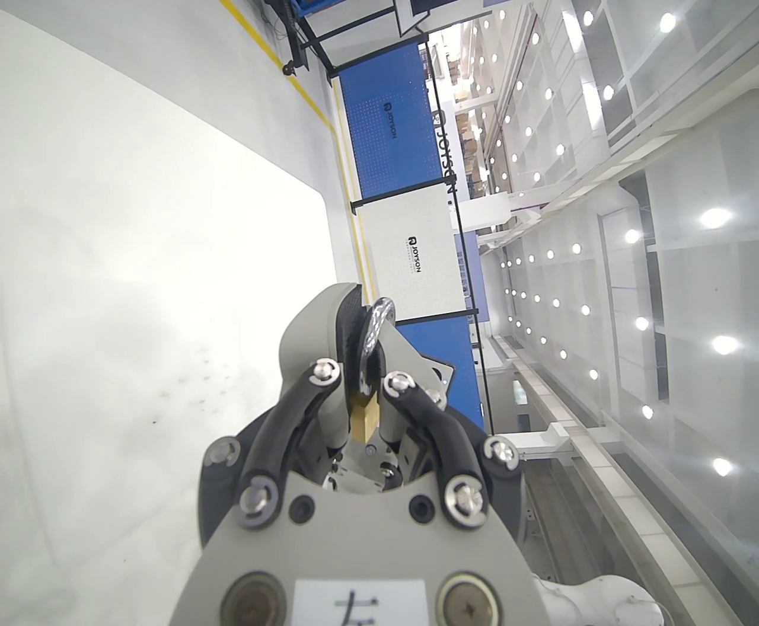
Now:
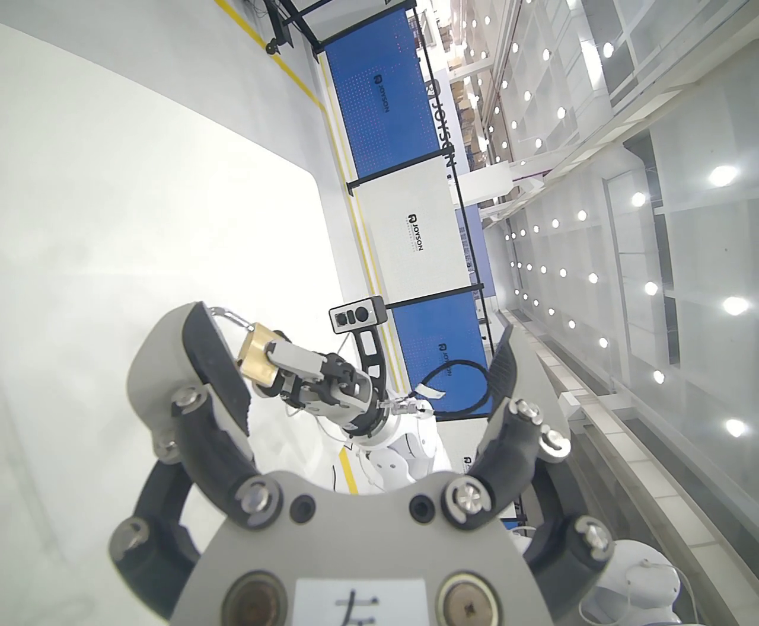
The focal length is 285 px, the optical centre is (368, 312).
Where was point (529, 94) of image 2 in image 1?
[531, 130]
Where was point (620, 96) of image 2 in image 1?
[618, 137]
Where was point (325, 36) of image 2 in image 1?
[340, 62]
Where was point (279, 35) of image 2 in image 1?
[296, 58]
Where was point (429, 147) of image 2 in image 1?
[432, 174]
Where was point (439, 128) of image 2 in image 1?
[442, 156]
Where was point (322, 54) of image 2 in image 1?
[336, 79]
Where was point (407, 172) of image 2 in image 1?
[410, 196]
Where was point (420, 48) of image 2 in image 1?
[429, 80]
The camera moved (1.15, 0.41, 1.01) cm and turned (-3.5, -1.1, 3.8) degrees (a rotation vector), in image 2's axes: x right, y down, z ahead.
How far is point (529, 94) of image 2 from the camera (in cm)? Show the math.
Same point in image 1: (531, 130)
Lens distortion: too large to triangulate
Depth by eye ≈ 615.1 cm
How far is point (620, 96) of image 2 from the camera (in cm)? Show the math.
Same point in image 1: (618, 137)
Lens distortion: too large to triangulate
Depth by eye ≈ 440.2 cm
